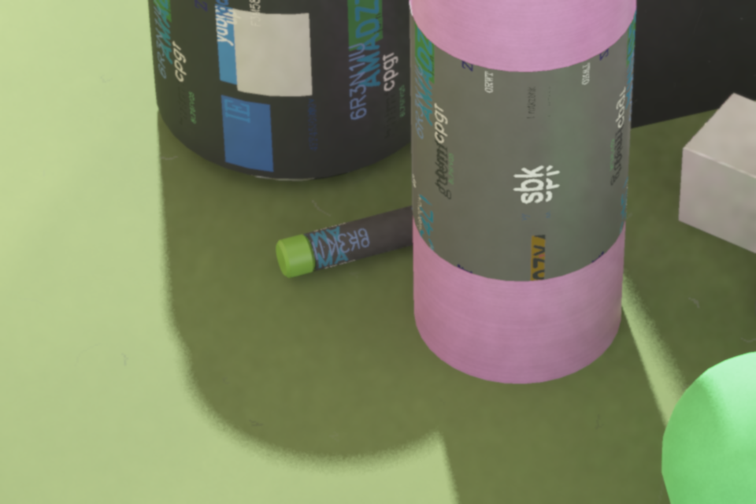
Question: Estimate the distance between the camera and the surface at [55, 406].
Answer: Close to 91.4 centimeters.

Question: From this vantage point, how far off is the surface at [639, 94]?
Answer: It's about 98.8 centimeters away.

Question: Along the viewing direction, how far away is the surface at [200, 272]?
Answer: Looks like 95.3 centimeters.

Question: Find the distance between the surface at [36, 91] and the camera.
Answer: Somewhere near 101.5 centimeters.

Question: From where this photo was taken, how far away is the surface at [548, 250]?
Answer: Approximately 88.3 centimeters.

